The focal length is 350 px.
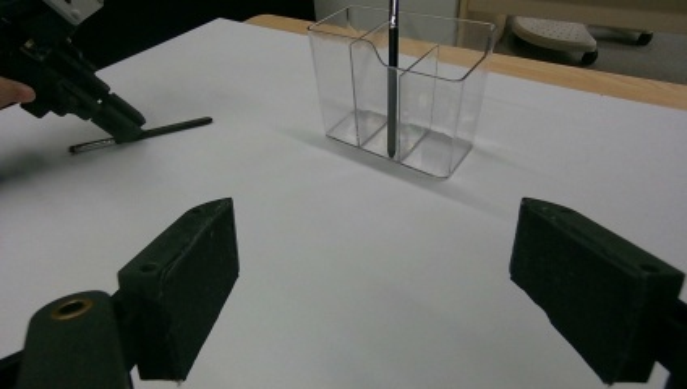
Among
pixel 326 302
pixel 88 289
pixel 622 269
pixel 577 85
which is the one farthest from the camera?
pixel 577 85

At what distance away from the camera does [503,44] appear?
5.841ft

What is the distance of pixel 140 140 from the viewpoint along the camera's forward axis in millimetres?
366

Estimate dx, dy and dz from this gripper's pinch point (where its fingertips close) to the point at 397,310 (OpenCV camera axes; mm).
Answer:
(24, 59, 93)

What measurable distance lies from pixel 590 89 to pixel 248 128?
14.66 inches

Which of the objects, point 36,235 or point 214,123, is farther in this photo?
point 214,123

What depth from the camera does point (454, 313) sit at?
20.0cm

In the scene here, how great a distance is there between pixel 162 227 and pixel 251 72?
263 mm

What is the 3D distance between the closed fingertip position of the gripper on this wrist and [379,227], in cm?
14.1

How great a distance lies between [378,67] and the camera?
24.8 cm

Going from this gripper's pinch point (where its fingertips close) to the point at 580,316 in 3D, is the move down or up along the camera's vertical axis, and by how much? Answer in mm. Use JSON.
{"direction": "down", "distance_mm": 19}

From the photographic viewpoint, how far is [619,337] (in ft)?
0.224

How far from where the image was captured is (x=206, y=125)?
0.375 m

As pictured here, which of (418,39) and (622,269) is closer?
(622,269)

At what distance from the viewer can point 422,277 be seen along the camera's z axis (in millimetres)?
219

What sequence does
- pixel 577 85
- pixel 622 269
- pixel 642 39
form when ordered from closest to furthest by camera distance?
pixel 622 269 < pixel 577 85 < pixel 642 39

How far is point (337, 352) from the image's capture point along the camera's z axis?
7.53 inches

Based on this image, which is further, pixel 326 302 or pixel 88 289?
pixel 88 289

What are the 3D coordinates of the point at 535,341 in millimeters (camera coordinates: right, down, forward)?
(103, 78, 186)

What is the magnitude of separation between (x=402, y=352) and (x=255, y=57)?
0.439 m

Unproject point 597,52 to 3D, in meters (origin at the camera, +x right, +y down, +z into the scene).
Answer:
(1.141, -0.638, 1.560)

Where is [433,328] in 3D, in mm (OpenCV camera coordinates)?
(51, 74, 196)

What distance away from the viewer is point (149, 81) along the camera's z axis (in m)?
0.467

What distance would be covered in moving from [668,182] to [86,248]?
1.428 ft

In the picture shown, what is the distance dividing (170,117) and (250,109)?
9.1cm

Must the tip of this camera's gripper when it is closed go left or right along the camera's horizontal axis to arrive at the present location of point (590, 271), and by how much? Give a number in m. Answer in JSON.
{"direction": "right", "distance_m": 0.044}

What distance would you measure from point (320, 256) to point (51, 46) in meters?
0.283
